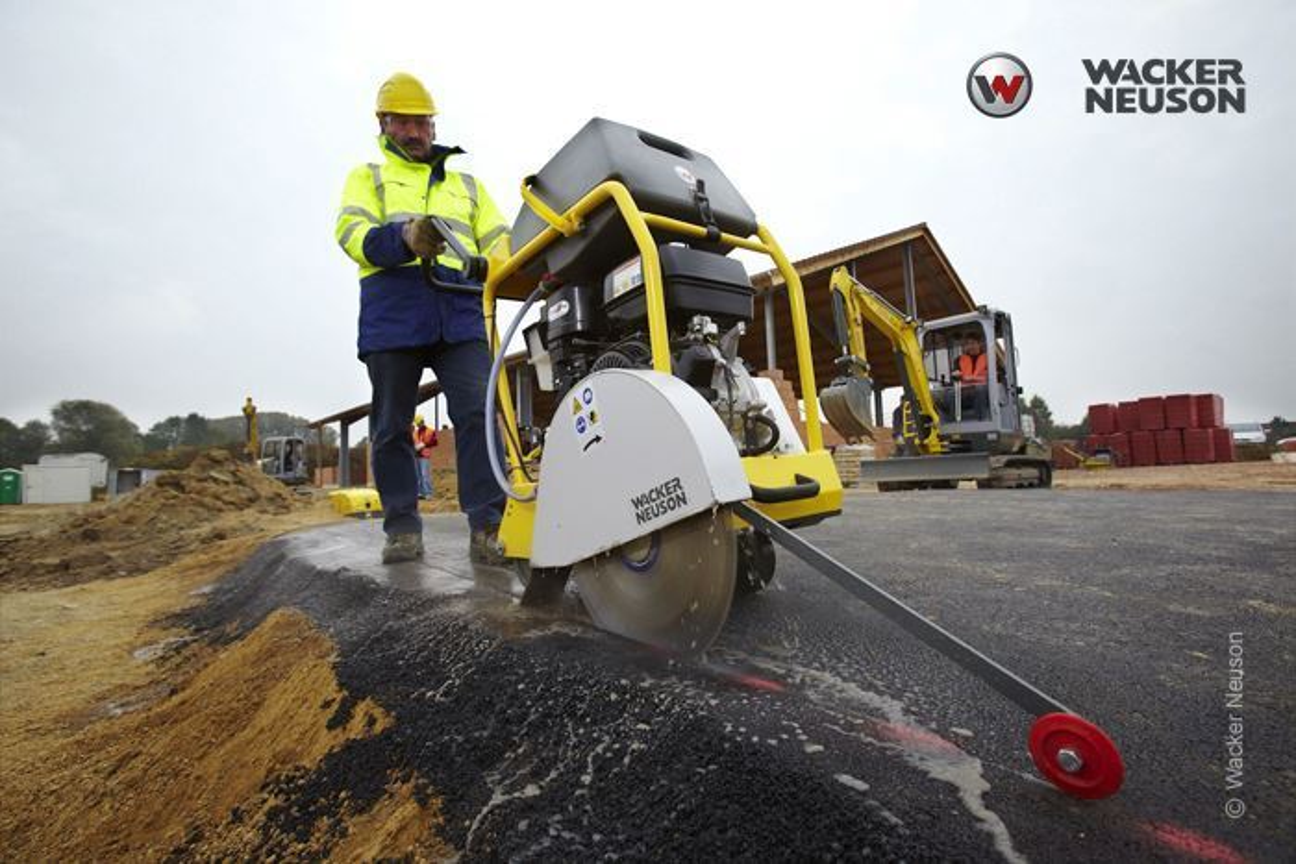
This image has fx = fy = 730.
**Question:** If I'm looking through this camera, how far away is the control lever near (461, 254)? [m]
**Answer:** approx. 1.61 metres

